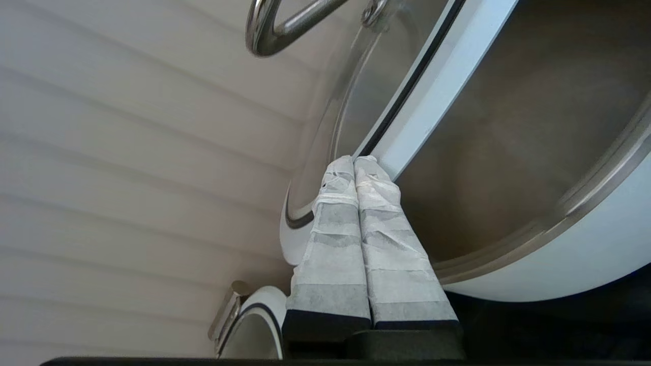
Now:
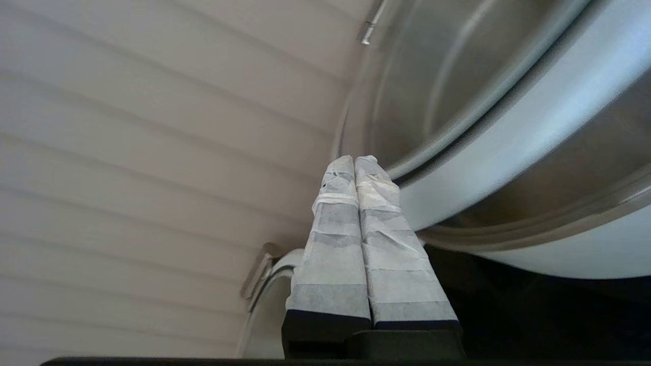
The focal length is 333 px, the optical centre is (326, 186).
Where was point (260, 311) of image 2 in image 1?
[229, 350]
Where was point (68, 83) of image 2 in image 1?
[30, 131]
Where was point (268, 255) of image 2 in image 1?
[236, 293]
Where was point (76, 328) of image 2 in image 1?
out of view
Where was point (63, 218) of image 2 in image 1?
[16, 268]
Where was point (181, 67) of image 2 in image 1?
[149, 114]
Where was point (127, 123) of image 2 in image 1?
[92, 168]
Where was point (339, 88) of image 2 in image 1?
[301, 130]
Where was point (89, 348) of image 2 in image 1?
out of view
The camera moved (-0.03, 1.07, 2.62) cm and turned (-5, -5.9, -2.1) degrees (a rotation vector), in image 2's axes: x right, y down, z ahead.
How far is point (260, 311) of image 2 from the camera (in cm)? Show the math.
Same point in image 1: (229, 350)
Lens distortion: small
Without the rotation = (229, 350) rotated by (5, 5.9, 2.1) degrees = (263, 309)
Parallax in x = 263 - 260 = 3 px, too small to triangulate
Depth by eye ~ 50.4 cm
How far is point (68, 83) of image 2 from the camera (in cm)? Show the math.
Same point in image 1: (30, 131)
Lens distortion: small
Without the rotation = (30, 131) rotated by (5, 5.9, 2.1) degrees = (84, 97)
Parallax in x = 84 - 68 = 16 px
Pixels from centre = 84 - 326 = -242 px
Depth = (focal length * move right - pixels from centre * move ahead) / parallax = (333 * (-0.03) - (-242) * 2.62) / 16 = (-9.99 - (-634.04)) / 16 = 624.05 / 16 = 39.0 cm
